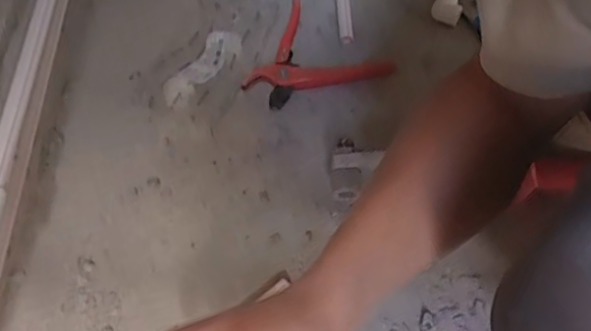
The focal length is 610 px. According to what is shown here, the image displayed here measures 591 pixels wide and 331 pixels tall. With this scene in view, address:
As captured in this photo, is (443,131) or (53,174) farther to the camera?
(53,174)

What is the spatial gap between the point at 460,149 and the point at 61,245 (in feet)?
1.63

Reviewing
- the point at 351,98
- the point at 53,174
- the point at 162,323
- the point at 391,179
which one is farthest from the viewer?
the point at 351,98

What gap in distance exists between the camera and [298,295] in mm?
339

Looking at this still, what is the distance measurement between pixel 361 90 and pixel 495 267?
30.5 cm

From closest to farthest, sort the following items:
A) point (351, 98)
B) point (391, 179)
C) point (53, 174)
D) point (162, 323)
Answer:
point (391, 179) → point (162, 323) → point (53, 174) → point (351, 98)

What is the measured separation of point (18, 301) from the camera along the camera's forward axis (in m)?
0.67

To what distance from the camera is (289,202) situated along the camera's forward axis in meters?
0.76

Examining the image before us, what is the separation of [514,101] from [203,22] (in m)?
0.59

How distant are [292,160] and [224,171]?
90 millimetres

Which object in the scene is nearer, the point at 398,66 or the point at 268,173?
the point at 268,173

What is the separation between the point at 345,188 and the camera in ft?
2.23

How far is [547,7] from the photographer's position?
0.35m

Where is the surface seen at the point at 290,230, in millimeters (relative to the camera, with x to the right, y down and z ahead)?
(-5, 78, 736)

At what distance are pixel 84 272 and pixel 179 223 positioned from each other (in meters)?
0.12

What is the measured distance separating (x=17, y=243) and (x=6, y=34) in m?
0.23

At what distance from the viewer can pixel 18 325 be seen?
663mm

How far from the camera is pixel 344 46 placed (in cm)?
87.7

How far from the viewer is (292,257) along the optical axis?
0.72 metres

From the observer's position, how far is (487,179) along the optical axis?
429mm

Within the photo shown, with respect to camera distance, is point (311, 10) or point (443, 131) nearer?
point (443, 131)

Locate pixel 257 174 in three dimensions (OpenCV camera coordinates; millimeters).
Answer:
(-48, 12, 778)

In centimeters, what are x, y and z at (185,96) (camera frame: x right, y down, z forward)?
(-14.5, -9.2, 81.3)
